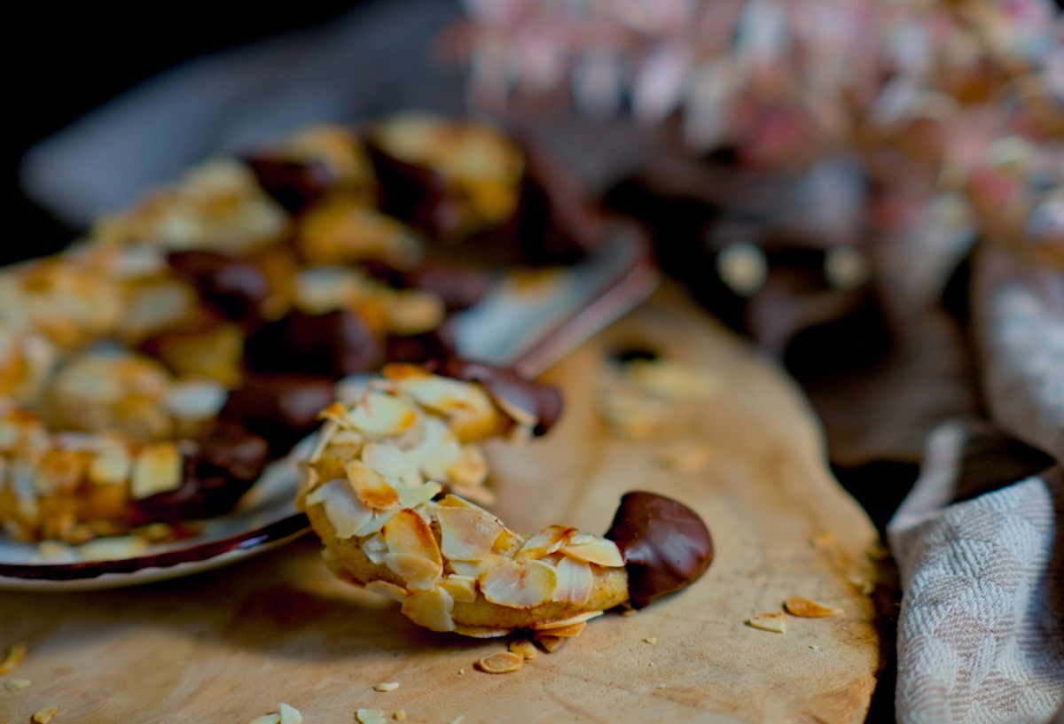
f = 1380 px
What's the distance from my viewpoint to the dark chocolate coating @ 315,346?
About 297 mm.
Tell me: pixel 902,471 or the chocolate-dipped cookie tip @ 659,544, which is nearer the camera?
The chocolate-dipped cookie tip @ 659,544.
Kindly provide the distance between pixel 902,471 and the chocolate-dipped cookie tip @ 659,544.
About 81 mm.
